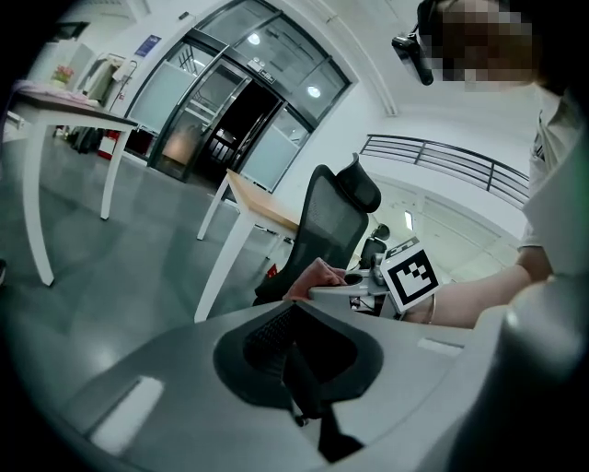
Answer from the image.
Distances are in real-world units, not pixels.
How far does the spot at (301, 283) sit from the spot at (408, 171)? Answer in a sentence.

That's roughly 10.6ft.

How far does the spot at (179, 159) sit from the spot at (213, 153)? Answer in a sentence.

That's roughly 2.5ft.

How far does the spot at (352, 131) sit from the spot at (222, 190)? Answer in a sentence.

That's roughly 11.9ft.

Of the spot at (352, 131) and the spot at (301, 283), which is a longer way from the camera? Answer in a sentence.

The spot at (352, 131) sits farther back.

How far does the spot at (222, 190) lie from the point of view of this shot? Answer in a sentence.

The camera is 3.7ft from the spot at (222, 190).

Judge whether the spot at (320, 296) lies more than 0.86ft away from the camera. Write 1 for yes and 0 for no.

0

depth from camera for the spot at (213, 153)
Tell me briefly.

Roughly 8.2ft from the viewpoint.

